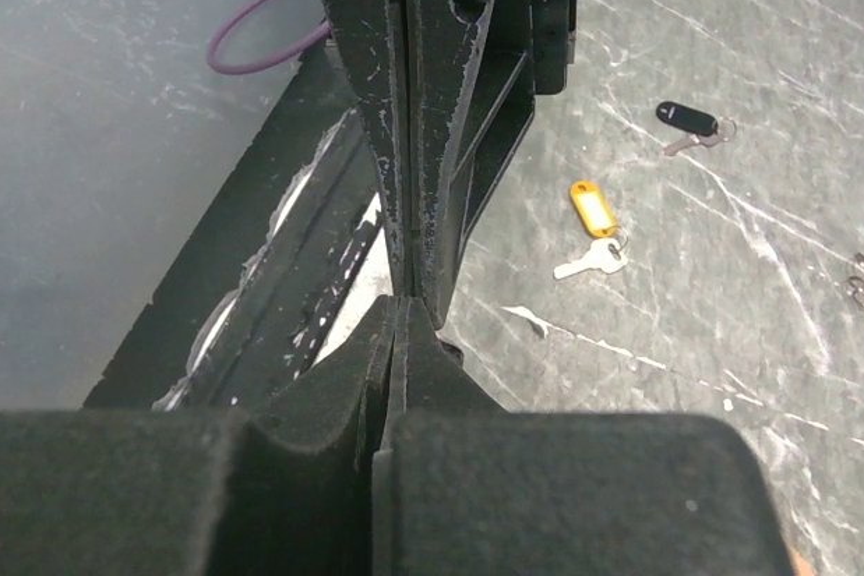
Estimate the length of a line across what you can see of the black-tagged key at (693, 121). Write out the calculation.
Real span: about 5.1 cm
Edges: (656, 109), (718, 129)
Span in the image = sqrt((718 - 656)^2 + (129 - 109)^2) = 65 px
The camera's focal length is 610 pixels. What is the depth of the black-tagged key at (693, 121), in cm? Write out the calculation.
Distance = focal length * real span / span in the image = 610 * 5.1 / 65 = 47.9 cm
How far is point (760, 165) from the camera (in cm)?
46.6
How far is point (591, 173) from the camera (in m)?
0.461
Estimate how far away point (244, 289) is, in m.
0.412
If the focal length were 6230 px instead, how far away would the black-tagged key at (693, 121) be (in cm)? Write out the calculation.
Distance = focal length * real span / span in the image = 6230 * 5.1 / 65 = 488.8 cm
